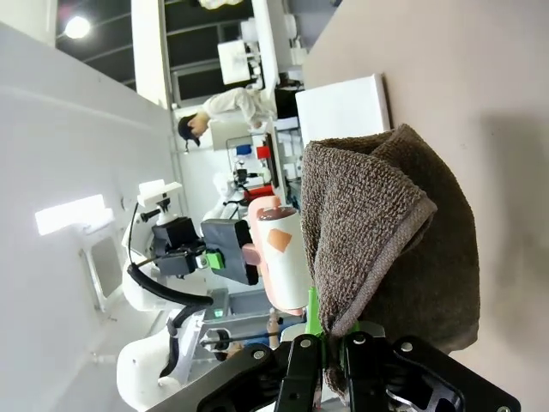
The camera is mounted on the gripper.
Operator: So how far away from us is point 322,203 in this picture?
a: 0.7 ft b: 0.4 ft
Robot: b
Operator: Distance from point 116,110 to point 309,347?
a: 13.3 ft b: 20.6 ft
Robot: a
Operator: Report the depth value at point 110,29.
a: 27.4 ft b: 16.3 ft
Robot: b
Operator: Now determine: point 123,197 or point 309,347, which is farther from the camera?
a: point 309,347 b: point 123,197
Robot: b
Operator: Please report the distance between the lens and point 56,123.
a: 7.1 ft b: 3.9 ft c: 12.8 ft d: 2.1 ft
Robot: a
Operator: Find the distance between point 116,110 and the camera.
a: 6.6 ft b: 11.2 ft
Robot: b
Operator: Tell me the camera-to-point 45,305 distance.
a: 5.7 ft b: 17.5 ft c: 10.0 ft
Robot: a
